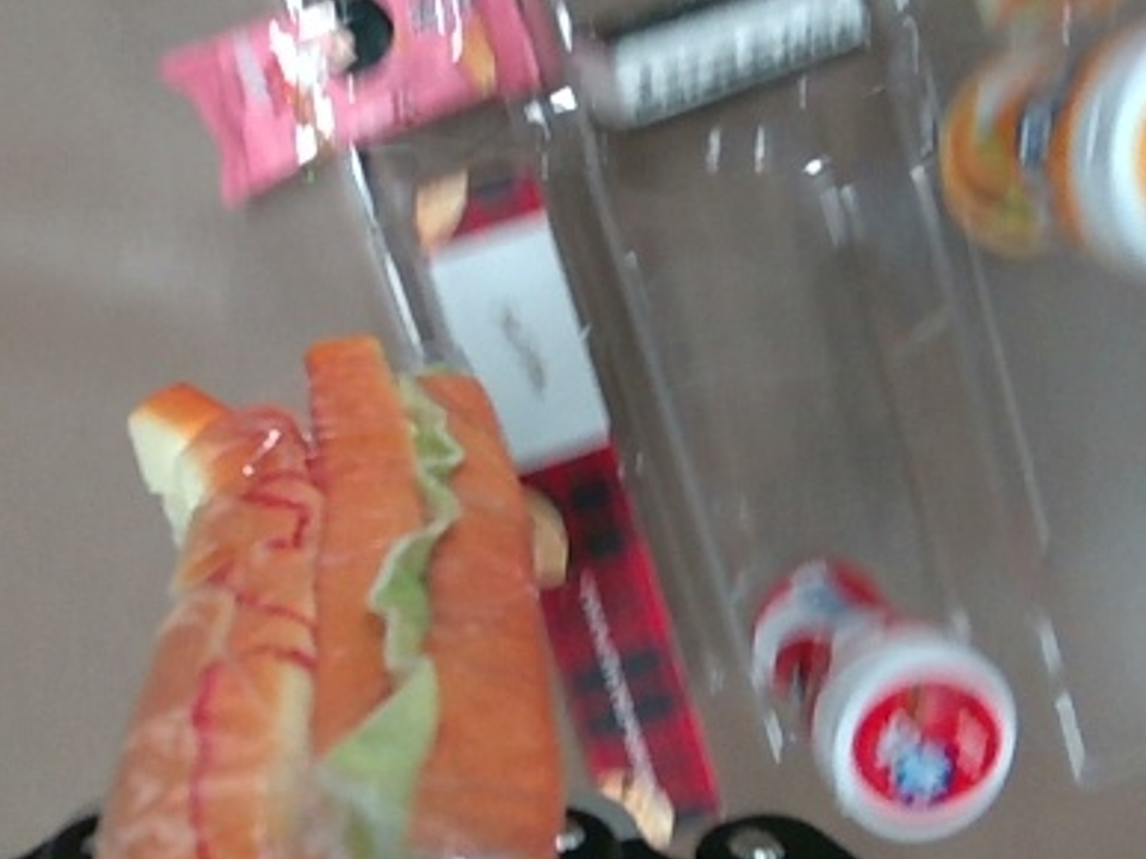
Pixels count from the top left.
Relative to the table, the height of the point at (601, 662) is 11.2 cm.
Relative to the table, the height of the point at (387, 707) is 36.3 cm.
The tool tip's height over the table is 32.4 cm.
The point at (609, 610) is 11.2 cm above the table.
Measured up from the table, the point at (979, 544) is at 0.0 cm.
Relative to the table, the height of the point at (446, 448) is 31.7 cm.
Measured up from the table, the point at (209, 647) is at 35.0 cm.
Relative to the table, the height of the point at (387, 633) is 35.3 cm.
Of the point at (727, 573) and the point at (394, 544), the point at (727, 573) is lower.
